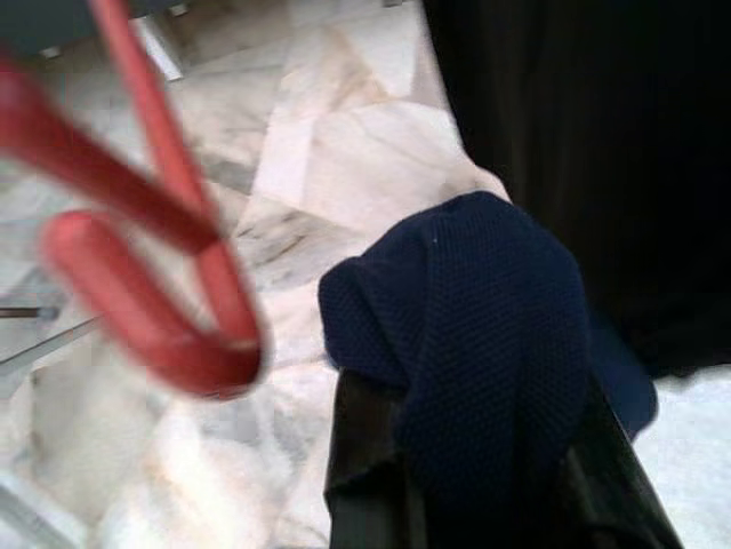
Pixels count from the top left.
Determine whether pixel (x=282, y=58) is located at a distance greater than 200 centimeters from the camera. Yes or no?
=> no
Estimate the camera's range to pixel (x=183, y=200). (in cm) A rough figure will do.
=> 8 centimeters
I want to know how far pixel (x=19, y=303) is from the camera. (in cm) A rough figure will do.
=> 97 centimeters
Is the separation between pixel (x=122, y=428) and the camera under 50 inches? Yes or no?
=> yes
